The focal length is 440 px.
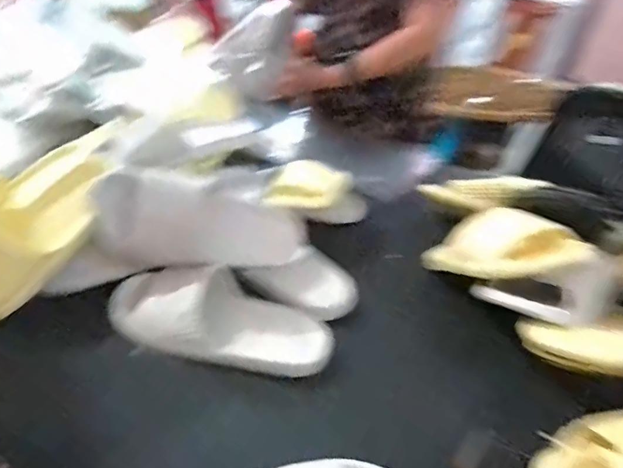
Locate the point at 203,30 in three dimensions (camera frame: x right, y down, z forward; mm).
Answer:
(-278, -519, 1079)

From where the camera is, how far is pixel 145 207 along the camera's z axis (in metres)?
0.553

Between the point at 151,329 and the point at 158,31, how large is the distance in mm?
851

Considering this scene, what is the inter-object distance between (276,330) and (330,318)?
0.095 metres

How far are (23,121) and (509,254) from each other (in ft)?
2.780

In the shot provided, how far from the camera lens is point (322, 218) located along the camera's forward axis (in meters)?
0.717

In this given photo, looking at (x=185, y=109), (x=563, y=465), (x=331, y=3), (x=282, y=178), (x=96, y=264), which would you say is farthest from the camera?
(x=331, y=3)

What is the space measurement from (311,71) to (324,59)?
44 mm

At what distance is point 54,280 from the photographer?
1.731 ft

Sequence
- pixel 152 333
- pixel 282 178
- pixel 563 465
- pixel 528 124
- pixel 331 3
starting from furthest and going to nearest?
1. pixel 528 124
2. pixel 331 3
3. pixel 282 178
4. pixel 152 333
5. pixel 563 465

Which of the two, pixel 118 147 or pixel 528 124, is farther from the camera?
pixel 528 124

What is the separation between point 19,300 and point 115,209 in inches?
6.27

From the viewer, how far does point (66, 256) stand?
519 mm

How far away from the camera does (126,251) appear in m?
0.572

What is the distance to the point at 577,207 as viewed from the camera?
622 mm

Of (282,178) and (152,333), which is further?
(282,178)

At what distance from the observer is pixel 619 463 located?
35.4cm

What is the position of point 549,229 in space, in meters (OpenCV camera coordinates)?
(0.267, -0.006, 0.537)

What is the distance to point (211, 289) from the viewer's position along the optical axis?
0.500 meters

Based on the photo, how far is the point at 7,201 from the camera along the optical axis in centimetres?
59.1

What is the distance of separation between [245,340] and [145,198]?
0.223 metres

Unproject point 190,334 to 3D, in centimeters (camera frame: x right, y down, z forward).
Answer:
(-14.3, 11.9, 50.4)

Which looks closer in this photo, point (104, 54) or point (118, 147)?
point (118, 147)
